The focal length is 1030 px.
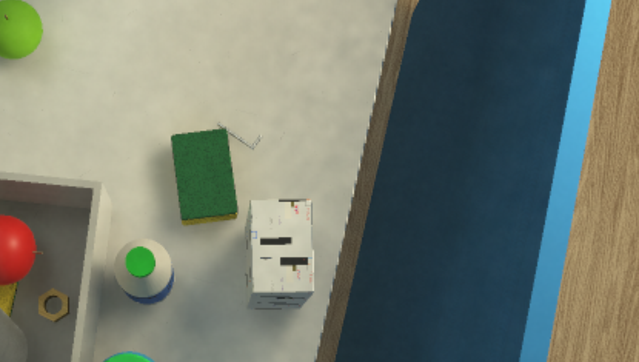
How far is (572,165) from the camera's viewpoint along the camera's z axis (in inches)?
32.90

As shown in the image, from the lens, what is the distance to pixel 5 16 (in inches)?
44.61

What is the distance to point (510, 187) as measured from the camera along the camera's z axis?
96.5 cm

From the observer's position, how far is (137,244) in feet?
3.476

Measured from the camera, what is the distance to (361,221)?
213.3cm
